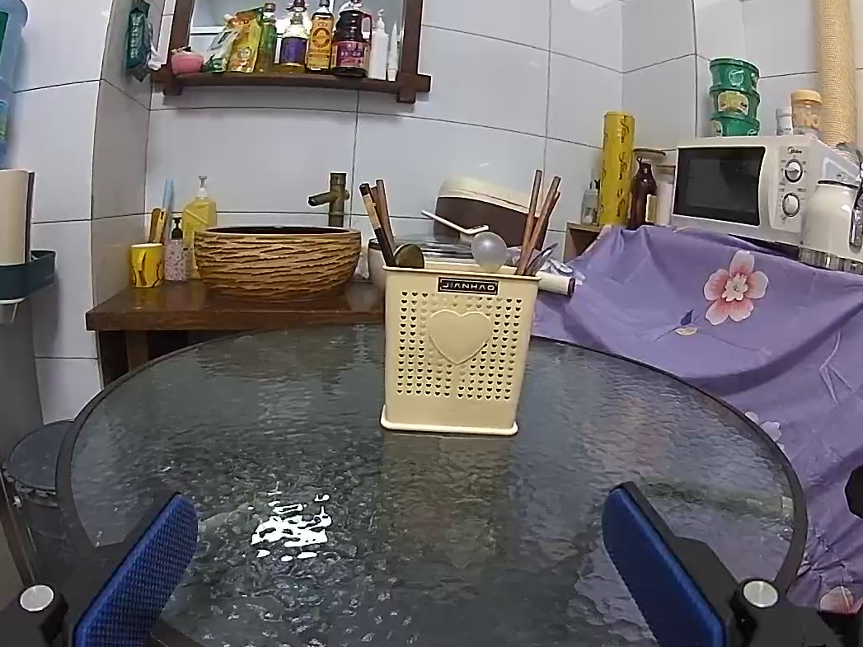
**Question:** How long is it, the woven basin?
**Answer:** 14 inches

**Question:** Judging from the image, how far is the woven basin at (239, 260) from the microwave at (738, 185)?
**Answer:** 45 inches

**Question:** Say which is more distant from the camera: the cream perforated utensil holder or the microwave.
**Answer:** the microwave

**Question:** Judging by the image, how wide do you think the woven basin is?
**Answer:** 6 inches

